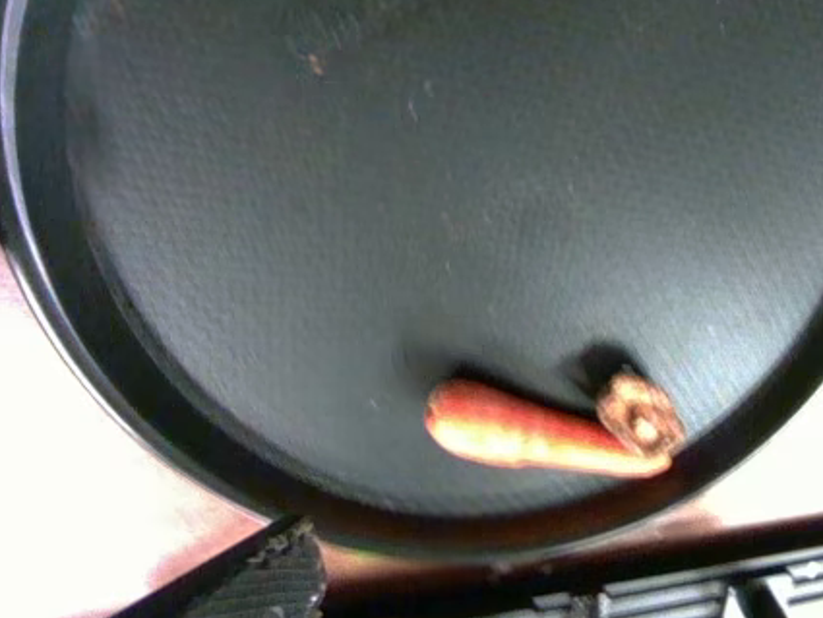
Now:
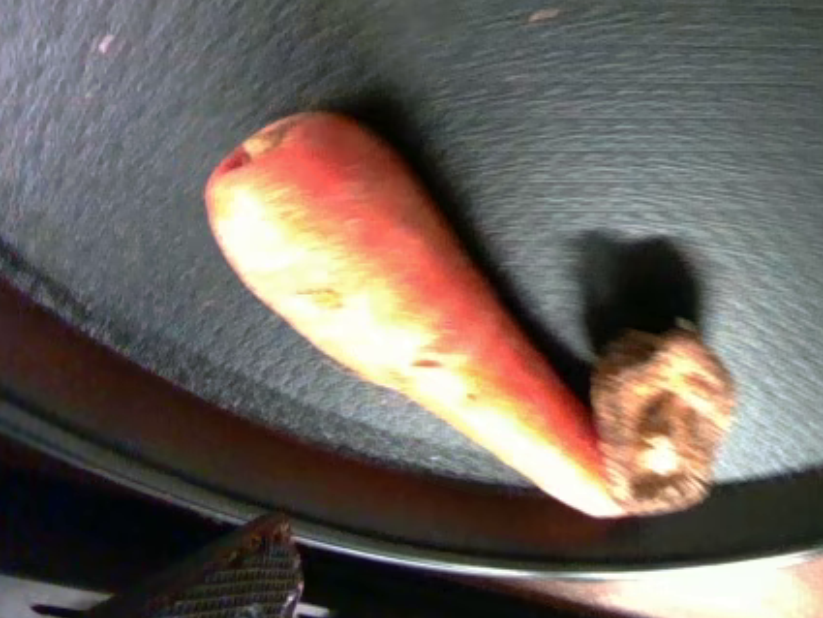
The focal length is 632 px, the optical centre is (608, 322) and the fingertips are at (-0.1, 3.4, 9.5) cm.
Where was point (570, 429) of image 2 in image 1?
[601, 439]
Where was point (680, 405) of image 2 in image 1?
[637, 402]
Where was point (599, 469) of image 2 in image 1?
[626, 450]
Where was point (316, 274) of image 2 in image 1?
[472, 435]
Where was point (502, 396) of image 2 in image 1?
[563, 440]
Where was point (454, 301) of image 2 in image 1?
[520, 416]
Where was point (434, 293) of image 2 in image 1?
[512, 417]
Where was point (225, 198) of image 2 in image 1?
[435, 429]
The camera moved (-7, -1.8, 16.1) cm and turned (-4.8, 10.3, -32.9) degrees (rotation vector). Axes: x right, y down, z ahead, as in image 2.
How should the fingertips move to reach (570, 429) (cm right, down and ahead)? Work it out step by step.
In image 1: (601, 439)
Lens distortion: small
Corrected for the turn = (601, 439) rotated by (4.8, -10.3, 32.9) degrees = (444, 335)
Disparity in x = 444 - 570 = -126 px
Pixels from centre = 444 - 608 = -164 px
Depth = (focal length * move right - pixels from centre * move ahead) / disparity = (632 * (-7) - (-164) * 16.1) / (-126) = (-4424 - (-2640.4)) / (-126) = -1783.6 / (-126) = 14.2 cm
Right of the camera = (x - centre x) * depth / focal length = (570 - 608) * 14.2 / 632 = -0.9 cm
Down from the camera = (y - centre y) * depth / focal length = (429 - 322) * 14.2 / 632 = 2.4 cm
Offset = (right, down, depth) - fingertips = (-0.9, 2.4, 14.2) - (-0.1, 3.4, 9.5) = (-0.8, -1.0, 4.7) cm
Is that point where the fingertips would close? no
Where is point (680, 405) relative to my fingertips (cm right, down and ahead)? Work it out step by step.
In image 1: (637, 402)
Lens distortion: small
Corrected for the turn = (637, 402) rotated by (4.8, -10.3, 32.9) degrees = (495, 323)
Disparity in x = 495 - 680 = -185 px
Pixels from centre = 495 - 608 = -113 px
Depth = (focal length * move right - pixels from centre * move ahead) / disparity = (632 * (-7) - (-113) * 16.1) / (-185) = (-4424 - (-1819.3)) / (-185) = -2604.7 / (-185) = 14.1 cm
Right of the camera = (x - centre x) * depth / focal length = (680 - 608) * 14.1 / 632 = 1.6 cm
Down from the camera = (y - centre y) * depth / focal length = (405 - 322) * 14.1 / 632 = 1.9 cm
Offset = (right, down, depth) - fingertips = (1.6, 1.9, 14.1) - (-0.1, 3.4, 9.5) = (1.7, -1.5, 4.6) cm
Is that point where the fingertips would close? no
